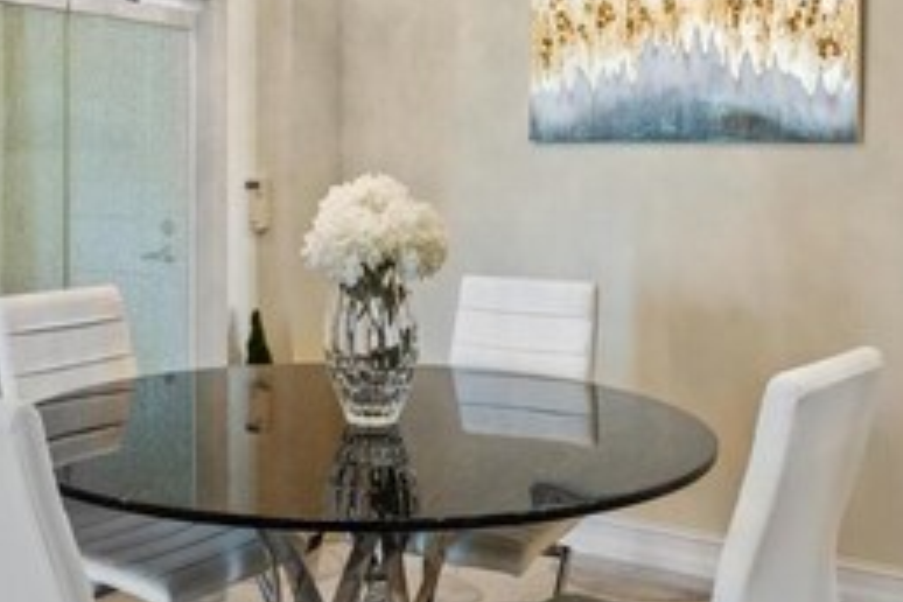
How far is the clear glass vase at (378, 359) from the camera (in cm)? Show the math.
Edge pixels: (372, 274), (372, 430)
Physical span ≈ 29.4 cm
Span in the image = 430 - 274 = 156 px
Focal length ≈ 1250 px
Depth = focal length · physical span / span in the image = 1250 · 29.4 / 156 = 235.6 cm
